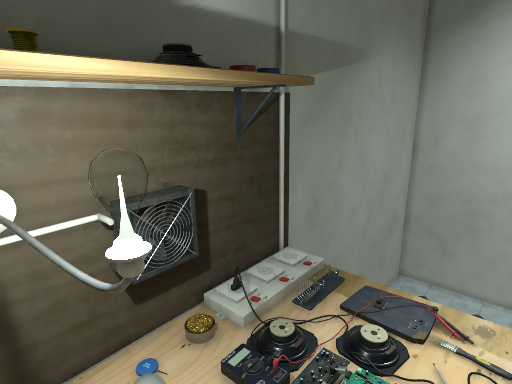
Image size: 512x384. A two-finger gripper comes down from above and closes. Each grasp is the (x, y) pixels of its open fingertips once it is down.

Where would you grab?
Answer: [[182, 335], [218, 326]]

